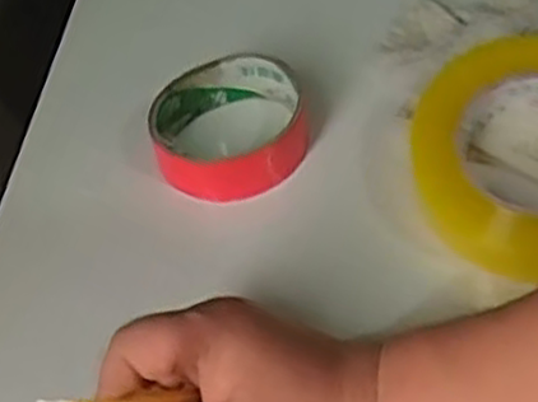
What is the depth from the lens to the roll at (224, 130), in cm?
50.8
